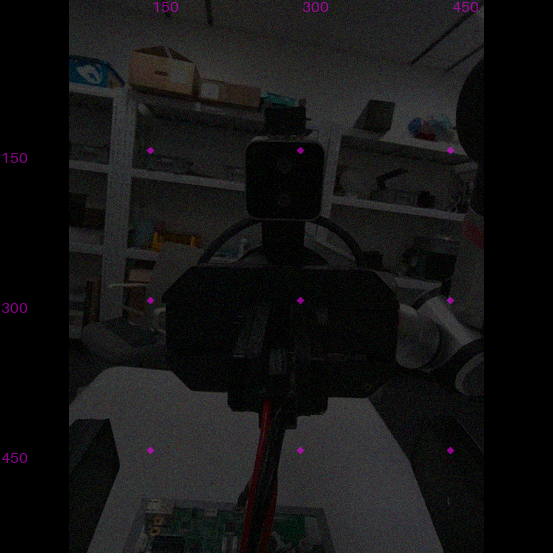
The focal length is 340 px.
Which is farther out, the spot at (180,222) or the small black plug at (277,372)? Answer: the spot at (180,222)
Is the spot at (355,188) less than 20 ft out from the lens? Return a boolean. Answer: true
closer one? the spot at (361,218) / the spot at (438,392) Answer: the spot at (438,392)
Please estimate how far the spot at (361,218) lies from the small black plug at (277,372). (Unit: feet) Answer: about 10.6 ft
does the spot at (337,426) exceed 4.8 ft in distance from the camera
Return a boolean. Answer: false
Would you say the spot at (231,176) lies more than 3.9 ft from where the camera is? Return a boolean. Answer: true
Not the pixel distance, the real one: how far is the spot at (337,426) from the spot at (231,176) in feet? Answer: about 7.1 ft
